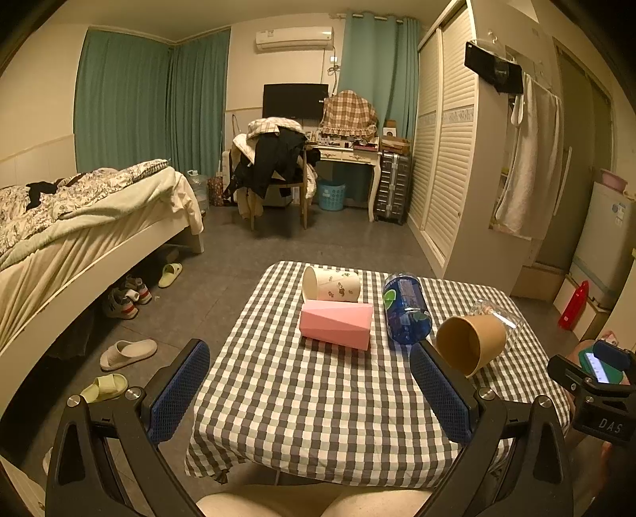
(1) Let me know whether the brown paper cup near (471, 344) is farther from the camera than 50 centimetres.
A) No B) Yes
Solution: A
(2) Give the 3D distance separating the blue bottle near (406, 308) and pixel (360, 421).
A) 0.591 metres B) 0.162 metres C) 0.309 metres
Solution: B
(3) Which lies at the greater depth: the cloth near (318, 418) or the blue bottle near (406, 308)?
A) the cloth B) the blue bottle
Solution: B
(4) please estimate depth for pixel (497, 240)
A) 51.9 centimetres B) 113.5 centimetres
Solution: B
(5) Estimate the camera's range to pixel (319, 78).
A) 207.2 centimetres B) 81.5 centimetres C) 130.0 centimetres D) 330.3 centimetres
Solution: A
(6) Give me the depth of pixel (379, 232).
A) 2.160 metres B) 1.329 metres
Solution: A
